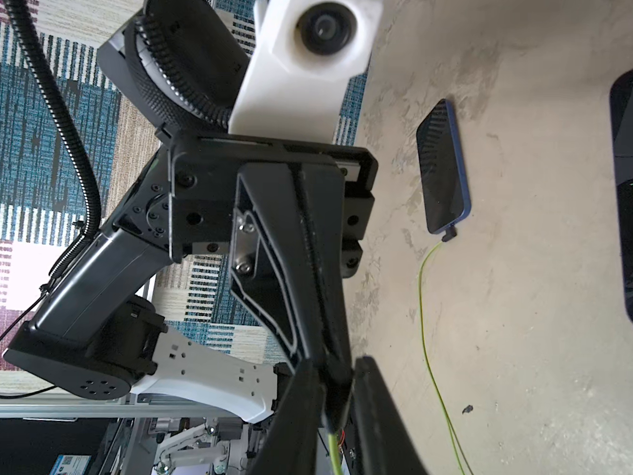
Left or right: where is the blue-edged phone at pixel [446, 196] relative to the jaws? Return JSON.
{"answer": "right"}
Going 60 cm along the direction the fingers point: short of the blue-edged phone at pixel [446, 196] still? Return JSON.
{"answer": false}
